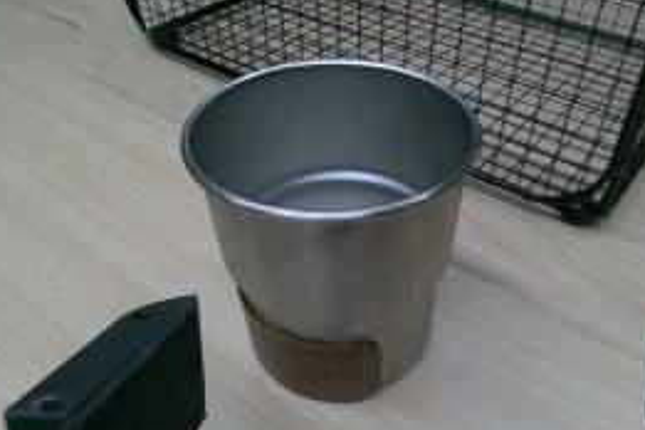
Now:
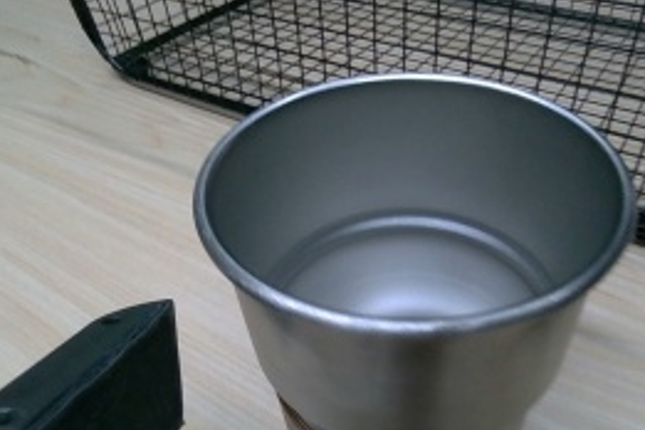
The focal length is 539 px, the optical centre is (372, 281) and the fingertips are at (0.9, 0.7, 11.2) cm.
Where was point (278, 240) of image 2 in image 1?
[250, 177]
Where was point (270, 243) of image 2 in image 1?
[243, 178]
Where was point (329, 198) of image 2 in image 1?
[292, 152]
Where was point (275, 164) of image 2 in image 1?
[248, 120]
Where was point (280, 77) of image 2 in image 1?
[284, 58]
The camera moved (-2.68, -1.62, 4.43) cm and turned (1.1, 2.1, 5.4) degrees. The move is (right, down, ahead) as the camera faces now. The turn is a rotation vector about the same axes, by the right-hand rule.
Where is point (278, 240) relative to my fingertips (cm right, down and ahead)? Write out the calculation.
Match in image 1: (250, 177)
Lens distortion: small
Without the rotation = (250, 177) rotated by (-1.1, -2.1, -5.4) degrees = (221, 200)
Parallax in x = 221 − 278 = -57 px
Pixels from centre = 221 − 372 = -151 px
Depth = (focal length × move right − pixels from centre × move ahead) / parallax = (539 × (-2.68) − (-151) × 4.43) / (-57) = (-1444.52 − (-668.93)) / (-57) = -775.59 / (-57) = 13.6 cm
Right of the camera = (x − centre x) × depth / focal length = (278 − 372) × 13.6 / 539 = -2.4 cm
Down from the camera = (y − centre y) × depth / focal length = (240 − 281) × 13.6 / 539 = -1.0 cm
From the fingertips = (right, down, depth) − fingertips = (-2.4, -1.0, 13.6) − (0.9, 0.7, 11.2) = (-3.3, -1.7, 2.4) cm
Would closing now pinch that exact spot? no
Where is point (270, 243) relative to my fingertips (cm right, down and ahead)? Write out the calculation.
Match in image 1: (243, 178)
Lens distortion: small
Without the rotation = (243, 178) rotated by (-1.1, -2.1, -5.4) degrees = (214, 201)
Parallax in x = 214 − 270 = -56 px
Pixels from centre = 214 − 372 = -158 px
Depth = (focal length × move right − pixels from centre × move ahead) / parallax = (539 × (-2.68) − (-158) × 4.43) / (-56) = (-1444.52 − (-699.94)) / (-56) = -744.58 / (-56) = 13.3 cm
Right of the camera = (x − centre x) × depth / focal length = (270 − 372) × 13.3 / 539 = -2.5 cm
Down from the camera = (y − centre y) × depth / focal length = (243 − 281) × 13.3 / 539 = -0.9 cm
From the fingertips = (right, down, depth) − fingertips = (-2.5, -0.9, 13.3) − (0.9, 0.7, 11.2) = (-3.4, -1.6, 2.1) cm
Would closing now pinch that exact spot? no
